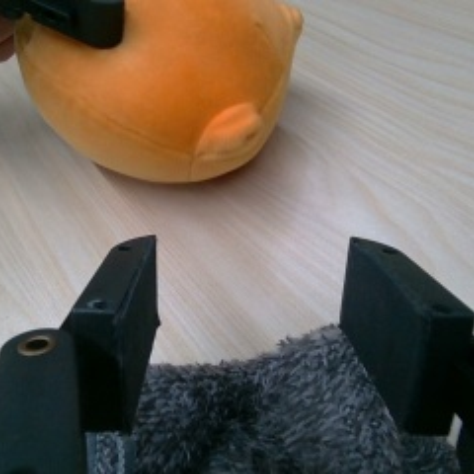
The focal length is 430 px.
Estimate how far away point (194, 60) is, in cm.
18.5
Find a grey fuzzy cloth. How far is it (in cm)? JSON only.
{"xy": [281, 411], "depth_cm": 13.3}
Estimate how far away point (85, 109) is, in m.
0.195
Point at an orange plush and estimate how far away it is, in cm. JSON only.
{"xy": [160, 103], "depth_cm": 18.7}
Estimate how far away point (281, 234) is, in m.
0.215
